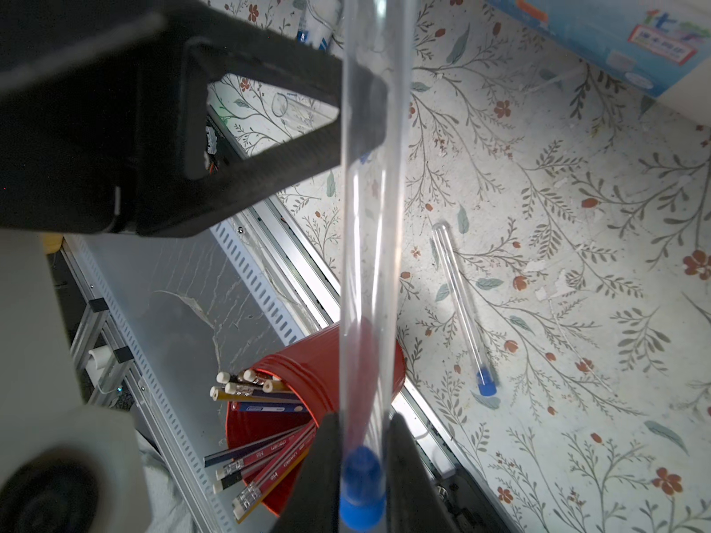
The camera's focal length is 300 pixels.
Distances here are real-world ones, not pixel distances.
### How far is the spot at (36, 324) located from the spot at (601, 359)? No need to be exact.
They're about 33 centimeters apart.

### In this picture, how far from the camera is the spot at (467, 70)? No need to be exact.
Looks like 26 centimeters.

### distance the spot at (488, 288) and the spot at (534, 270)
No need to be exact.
I'd say 4 centimeters.

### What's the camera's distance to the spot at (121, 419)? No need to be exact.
It's about 7 centimeters away.

